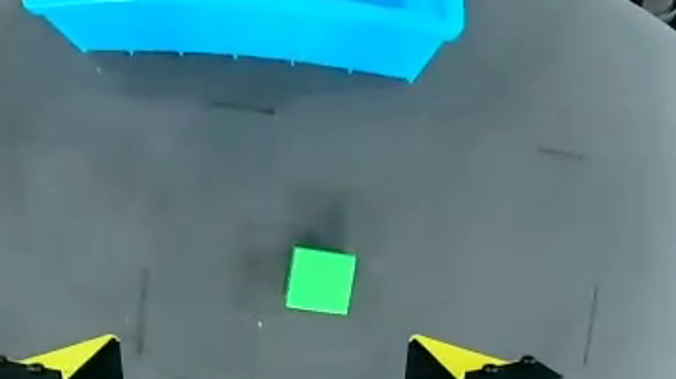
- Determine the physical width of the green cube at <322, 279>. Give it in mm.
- Approx. 30 mm
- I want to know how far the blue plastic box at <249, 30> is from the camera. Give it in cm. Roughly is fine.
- Approx. 19 cm
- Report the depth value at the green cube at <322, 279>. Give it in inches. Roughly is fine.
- Approx. 7 in
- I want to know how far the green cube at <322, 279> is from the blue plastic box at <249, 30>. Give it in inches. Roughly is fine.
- Approx. 5 in
